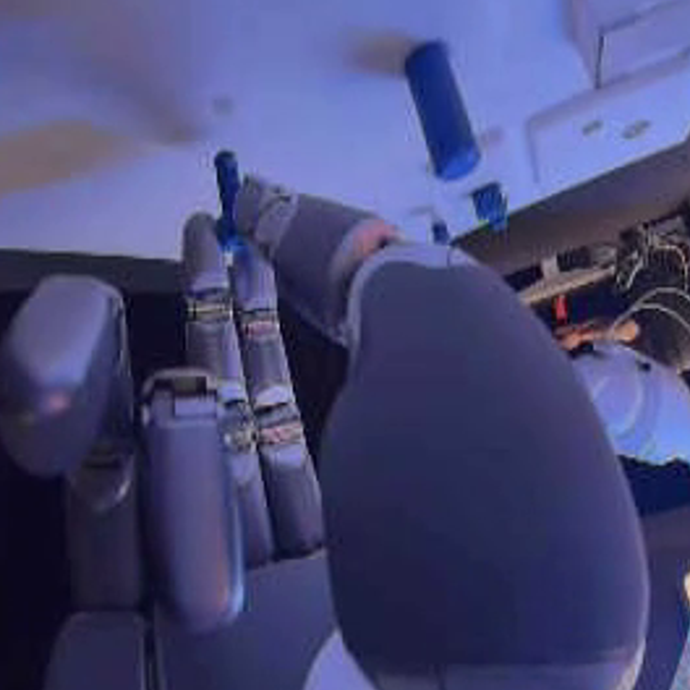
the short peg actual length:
1.7 in
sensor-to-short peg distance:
3.9 in
